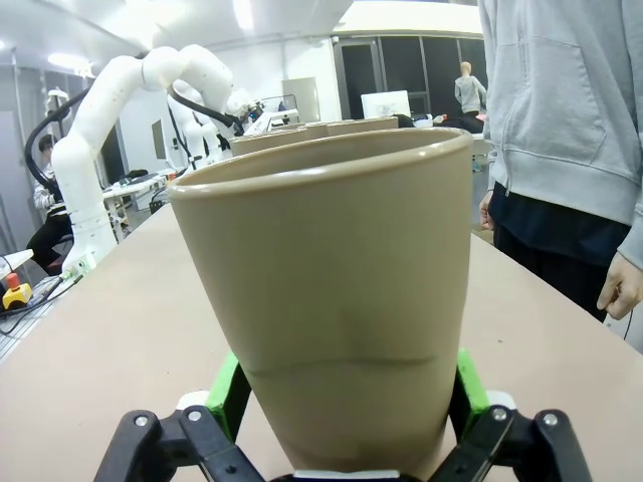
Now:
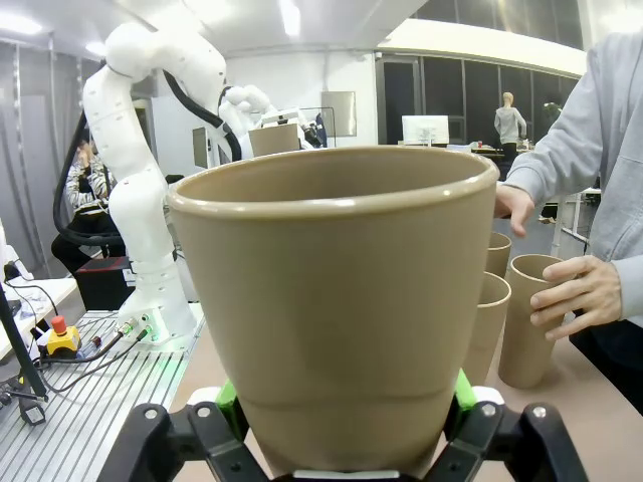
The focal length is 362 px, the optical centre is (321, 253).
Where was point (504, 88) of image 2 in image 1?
[464, 59]
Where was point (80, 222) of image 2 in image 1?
[52, 223]
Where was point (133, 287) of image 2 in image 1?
hidden
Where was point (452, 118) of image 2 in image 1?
[415, 95]
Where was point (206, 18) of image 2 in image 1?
[162, 20]
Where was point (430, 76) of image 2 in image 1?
[389, 55]
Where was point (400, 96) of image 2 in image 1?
[361, 77]
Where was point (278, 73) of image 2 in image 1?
[238, 67]
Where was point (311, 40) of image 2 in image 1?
[265, 32]
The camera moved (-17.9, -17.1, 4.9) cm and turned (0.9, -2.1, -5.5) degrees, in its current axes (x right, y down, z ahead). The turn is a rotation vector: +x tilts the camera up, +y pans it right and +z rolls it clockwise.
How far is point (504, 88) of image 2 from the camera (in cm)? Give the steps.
Match in image 1: (464, 59)
Lens distortion: too large to triangulate
Estimated depth: about 511.8 cm
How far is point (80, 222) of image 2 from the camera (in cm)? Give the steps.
Match in image 1: (52, 223)
Lens distortion: too large to triangulate
Estimated depth: about 265.0 cm
